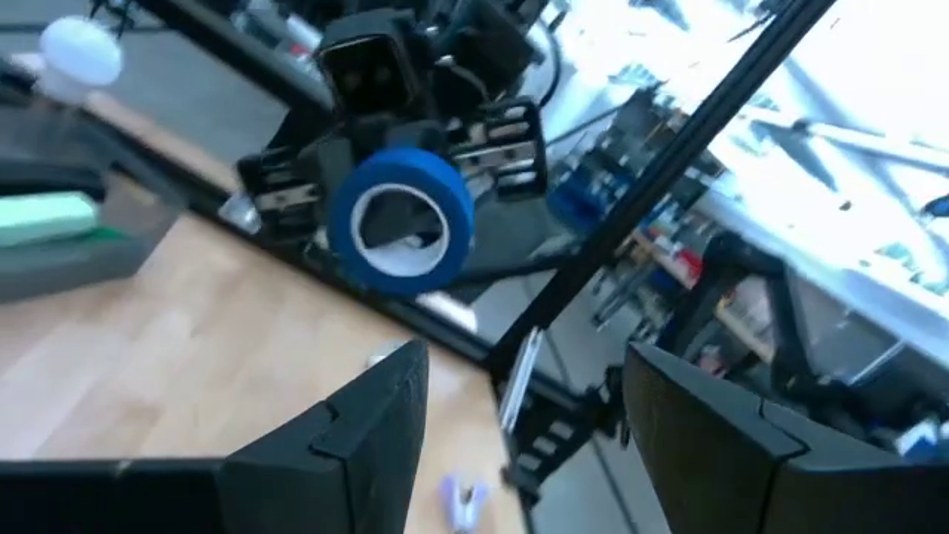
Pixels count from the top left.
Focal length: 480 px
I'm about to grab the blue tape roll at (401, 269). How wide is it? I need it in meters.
0.062m
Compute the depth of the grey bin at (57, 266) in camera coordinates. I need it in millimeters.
364mm
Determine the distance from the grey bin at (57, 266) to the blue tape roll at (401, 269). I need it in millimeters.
325mm
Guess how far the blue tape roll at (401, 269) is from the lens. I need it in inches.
8.4in
